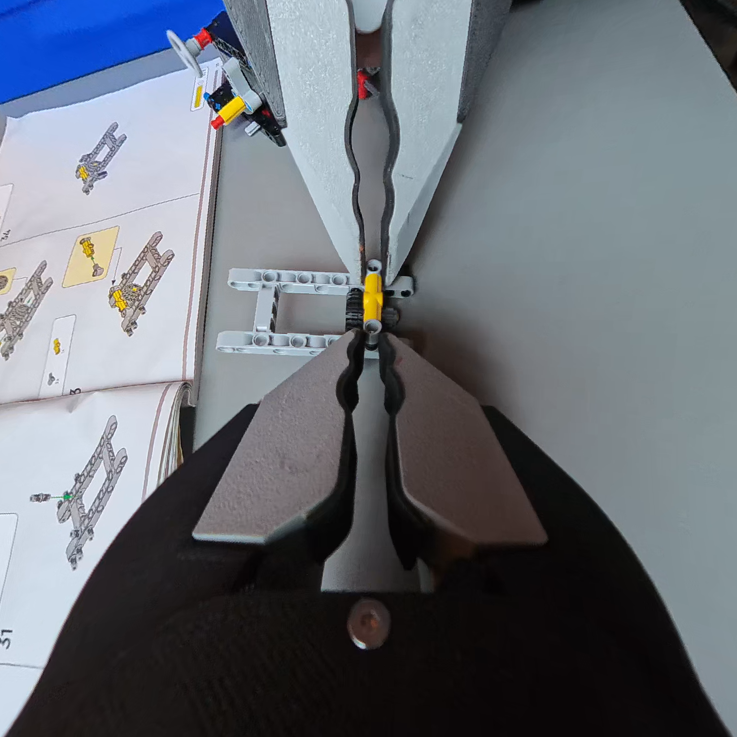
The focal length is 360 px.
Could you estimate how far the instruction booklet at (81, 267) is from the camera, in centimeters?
The estimated depth of the instruction booklet at (81, 267) from the camera is 23.1 centimeters.
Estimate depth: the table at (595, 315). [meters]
In this image, the depth of the table at (595, 315) is roughly 0.153 meters.
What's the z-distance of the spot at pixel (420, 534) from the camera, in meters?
The range from the camera to the spot at pixel (420, 534) is 0.069 meters.
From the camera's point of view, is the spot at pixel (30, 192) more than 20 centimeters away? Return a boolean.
True
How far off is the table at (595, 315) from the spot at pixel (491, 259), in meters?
Taking depth into account, the spot at pixel (491, 259) and the table at (595, 315) are 0.052 meters apart.
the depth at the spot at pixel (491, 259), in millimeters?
The spot at pixel (491, 259) lies at roughly 173 millimeters from the camera.
